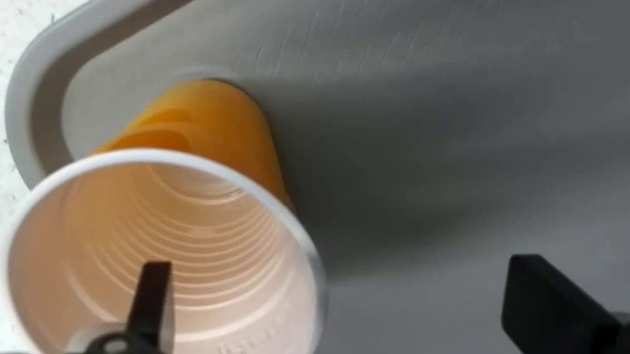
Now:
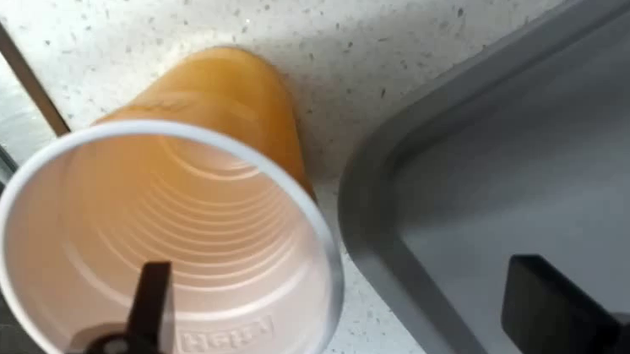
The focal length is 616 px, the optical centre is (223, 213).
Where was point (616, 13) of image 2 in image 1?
out of view
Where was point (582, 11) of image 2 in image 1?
out of view
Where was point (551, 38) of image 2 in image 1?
out of view
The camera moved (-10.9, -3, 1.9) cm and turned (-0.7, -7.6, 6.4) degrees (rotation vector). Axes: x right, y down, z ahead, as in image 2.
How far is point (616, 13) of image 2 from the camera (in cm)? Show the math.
Match in image 1: out of view, so can't triangulate
Estimated depth ≈ 21.2 cm
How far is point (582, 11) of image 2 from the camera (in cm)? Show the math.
Match in image 1: out of view, so can't triangulate
Estimated depth ≈ 20.6 cm
